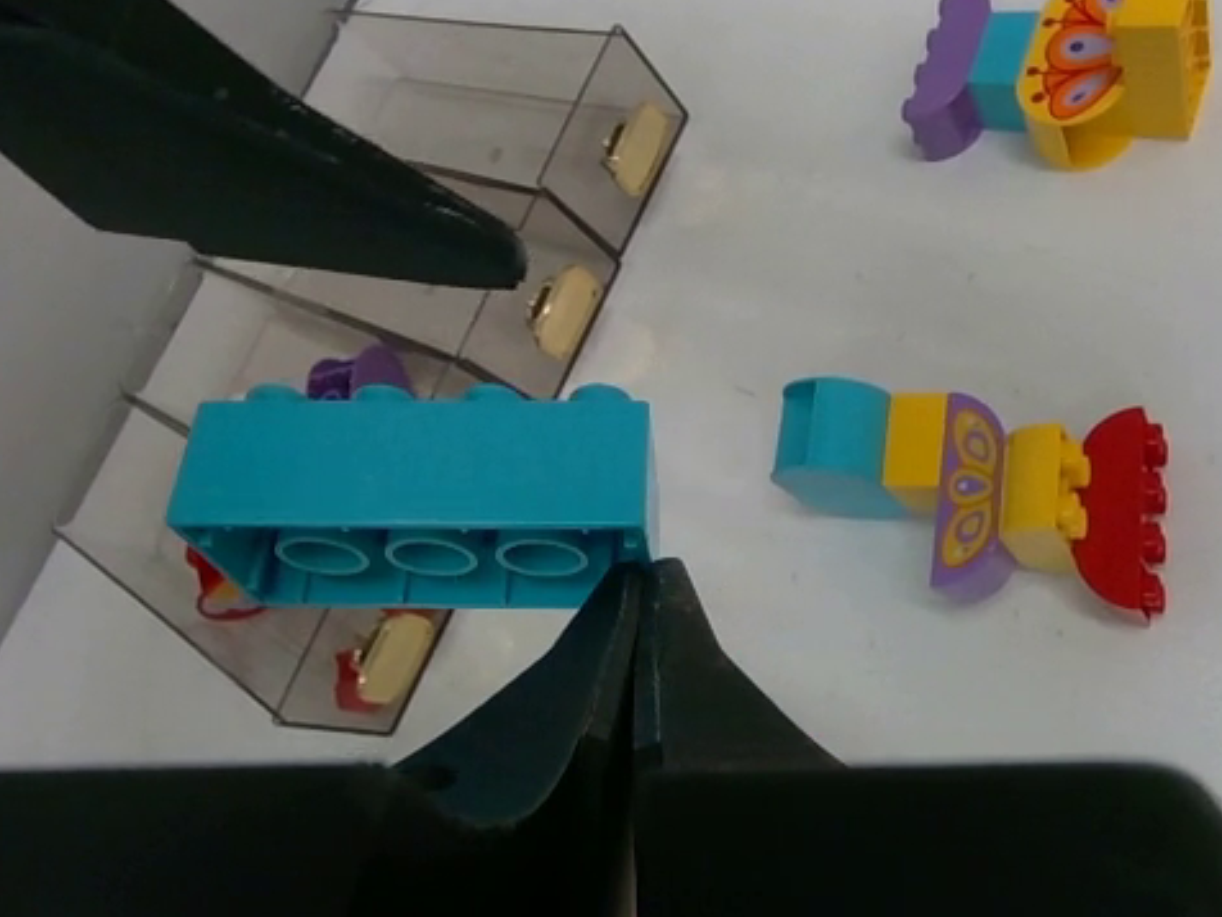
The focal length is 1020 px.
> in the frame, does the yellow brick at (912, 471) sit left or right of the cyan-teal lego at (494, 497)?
right
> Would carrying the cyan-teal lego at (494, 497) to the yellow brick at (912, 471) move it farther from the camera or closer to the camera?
farther
